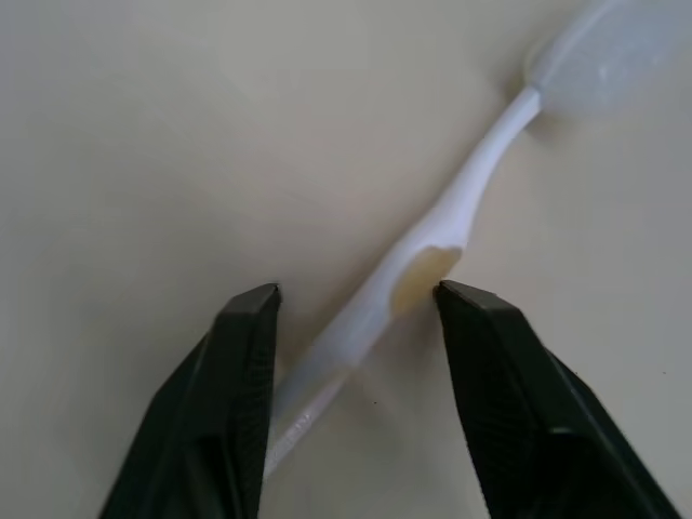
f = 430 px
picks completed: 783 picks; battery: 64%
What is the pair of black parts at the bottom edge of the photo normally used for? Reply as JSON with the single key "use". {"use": "gripping and holding objects"}
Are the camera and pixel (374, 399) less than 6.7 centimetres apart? No.
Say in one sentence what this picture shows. A slender, mostly white utensil-like object with a rounded, translucent end lies on a pale surface, with two black gripper jaws reaching in from below.
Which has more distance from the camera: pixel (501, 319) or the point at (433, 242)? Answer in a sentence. My answer is the point at (433, 242).
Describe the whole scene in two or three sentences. A close, slightly blurry view looks down on a plain pale beige surface. A long white object with a tan patch runs diagonally across it, ending in a rounded, translucent part at the upper right. Two black gripper jaws come in from the bottom edge, one on each side of the object.
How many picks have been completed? 783 picks
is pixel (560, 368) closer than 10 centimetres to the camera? Yes.
